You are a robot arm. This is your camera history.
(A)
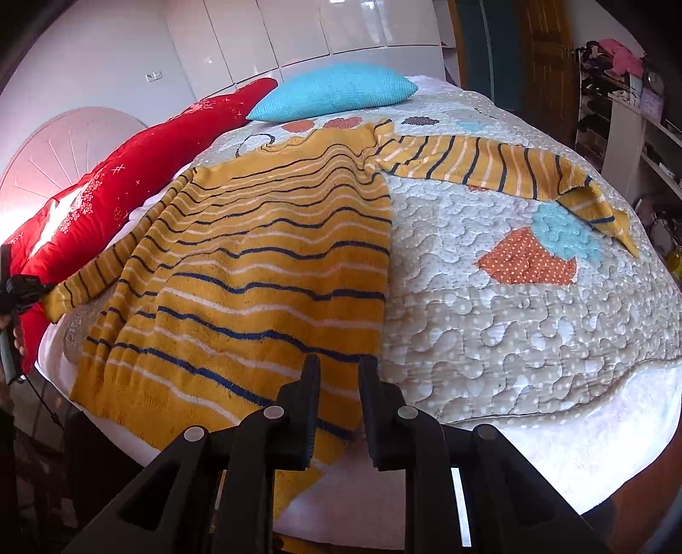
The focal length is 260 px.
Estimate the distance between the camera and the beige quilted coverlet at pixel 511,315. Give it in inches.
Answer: 5.8 inches
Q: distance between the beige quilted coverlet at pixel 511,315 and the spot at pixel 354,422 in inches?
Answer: 4.8 inches
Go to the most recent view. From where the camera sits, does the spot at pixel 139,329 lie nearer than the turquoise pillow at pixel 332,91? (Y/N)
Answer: Y
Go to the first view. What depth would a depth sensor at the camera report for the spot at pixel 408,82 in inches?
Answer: 18.2 inches
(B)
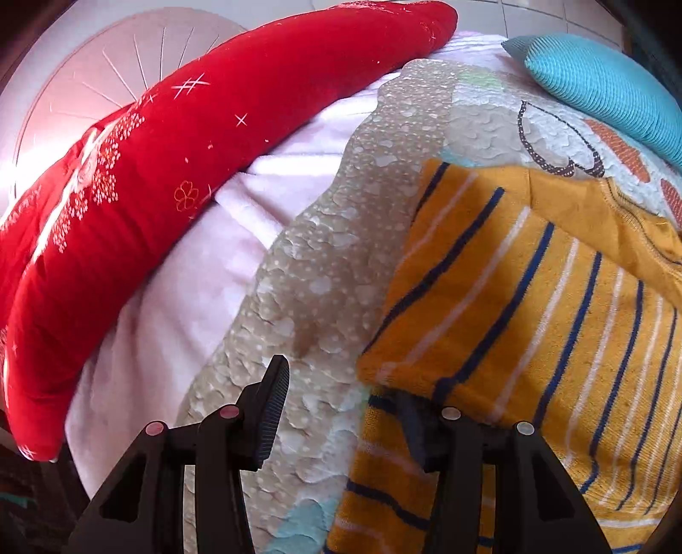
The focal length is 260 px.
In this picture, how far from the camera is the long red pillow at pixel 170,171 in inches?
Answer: 7.9 inches
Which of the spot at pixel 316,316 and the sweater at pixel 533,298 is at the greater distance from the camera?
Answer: the spot at pixel 316,316
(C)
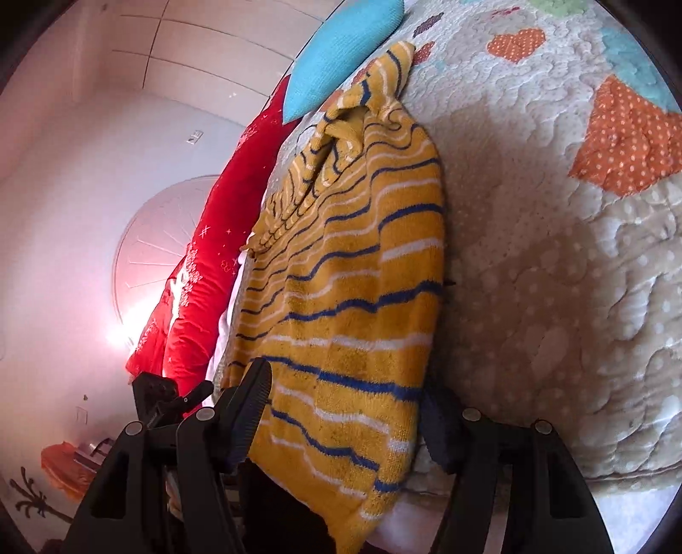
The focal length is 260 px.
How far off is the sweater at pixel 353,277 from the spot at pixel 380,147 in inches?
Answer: 4.0 inches
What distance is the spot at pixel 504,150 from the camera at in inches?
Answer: 3.9 inches
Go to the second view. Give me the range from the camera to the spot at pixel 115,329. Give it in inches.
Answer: 8.9 inches
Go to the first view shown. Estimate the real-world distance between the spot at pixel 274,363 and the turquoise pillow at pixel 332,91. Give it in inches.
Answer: 25.4 inches
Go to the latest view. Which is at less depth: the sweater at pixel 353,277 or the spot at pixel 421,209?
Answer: the spot at pixel 421,209
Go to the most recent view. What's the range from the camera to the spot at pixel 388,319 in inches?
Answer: 4.8 inches
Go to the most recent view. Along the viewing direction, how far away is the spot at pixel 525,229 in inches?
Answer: 3.3 inches
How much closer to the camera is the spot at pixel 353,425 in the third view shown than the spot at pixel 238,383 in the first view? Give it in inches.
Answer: 1.2 inches
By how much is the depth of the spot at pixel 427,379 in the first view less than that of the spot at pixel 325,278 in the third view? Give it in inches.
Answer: 1.7 inches
